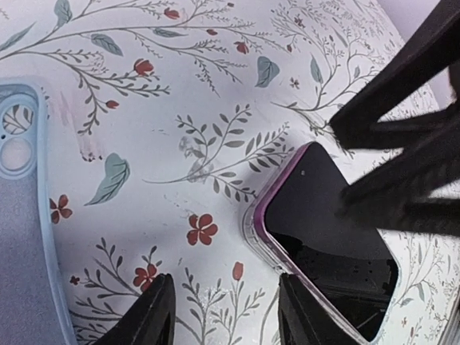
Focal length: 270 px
Hand placement for shoving the phone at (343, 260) toward the gripper: right or left side of it, from the camera's view?

right

Is the phone closer to the right or left edge of the photo?

right

